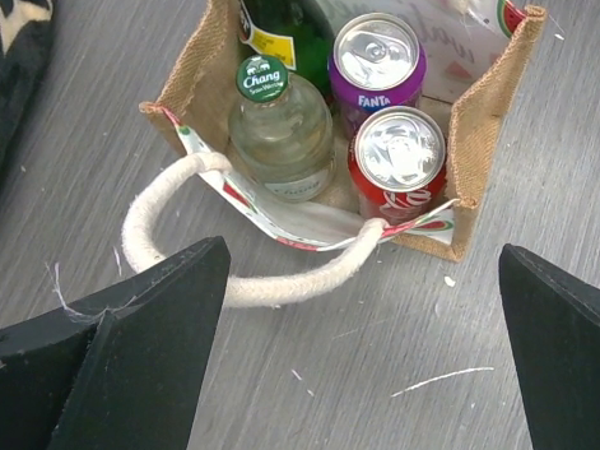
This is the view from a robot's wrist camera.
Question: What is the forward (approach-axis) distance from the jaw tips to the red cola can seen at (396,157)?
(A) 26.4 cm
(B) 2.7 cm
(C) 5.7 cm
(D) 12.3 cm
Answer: (D) 12.3 cm

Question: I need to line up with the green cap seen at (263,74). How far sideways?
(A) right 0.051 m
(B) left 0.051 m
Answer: (B) left 0.051 m

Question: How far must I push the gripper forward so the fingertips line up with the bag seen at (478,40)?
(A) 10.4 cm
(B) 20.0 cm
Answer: (B) 20.0 cm

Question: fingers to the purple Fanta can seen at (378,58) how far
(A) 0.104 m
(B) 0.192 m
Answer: (B) 0.192 m

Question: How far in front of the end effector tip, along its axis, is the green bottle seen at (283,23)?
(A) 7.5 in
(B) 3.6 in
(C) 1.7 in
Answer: (A) 7.5 in

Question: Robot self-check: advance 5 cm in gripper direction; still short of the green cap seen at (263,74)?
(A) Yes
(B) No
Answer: (A) Yes

